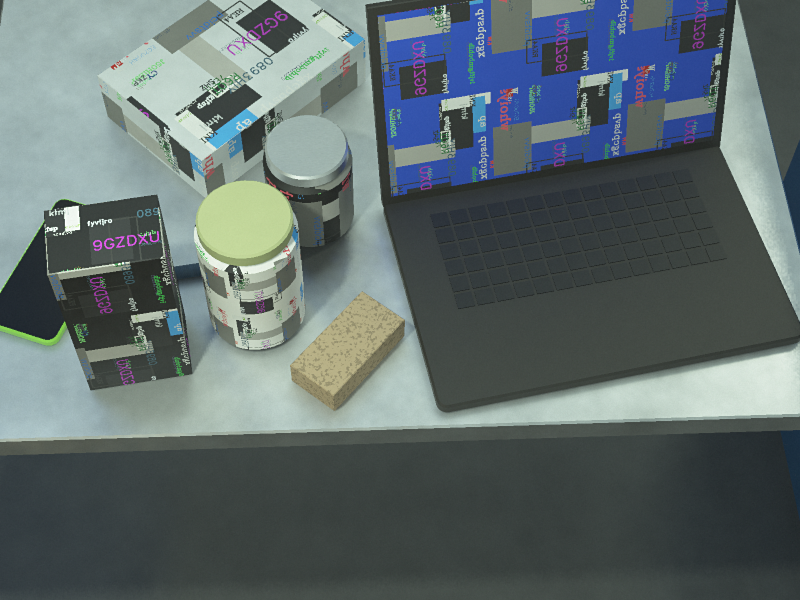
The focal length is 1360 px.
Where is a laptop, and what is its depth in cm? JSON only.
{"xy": [565, 192], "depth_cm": 133.0}
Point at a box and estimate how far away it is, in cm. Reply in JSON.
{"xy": [231, 83], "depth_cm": 133.6}
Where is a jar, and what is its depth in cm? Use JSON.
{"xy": [312, 176], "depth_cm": 121.8}
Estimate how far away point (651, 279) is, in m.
1.275
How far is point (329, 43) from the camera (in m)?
1.367
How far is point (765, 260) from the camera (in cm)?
128.9
